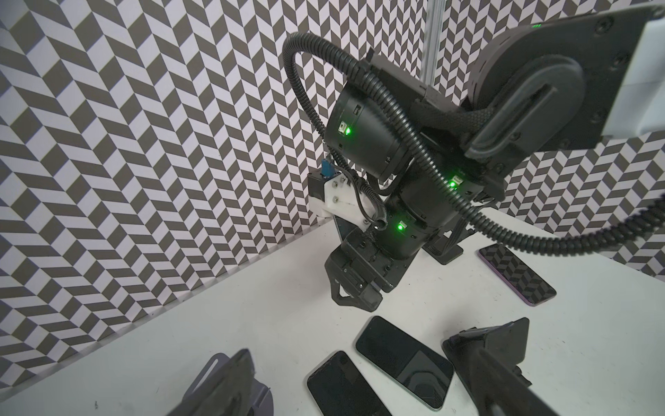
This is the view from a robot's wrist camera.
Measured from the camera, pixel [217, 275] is 531 mm away.
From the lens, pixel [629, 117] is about 117 mm away.
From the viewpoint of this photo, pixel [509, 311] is 433 mm away.
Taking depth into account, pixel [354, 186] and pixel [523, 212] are 663 mm apart.
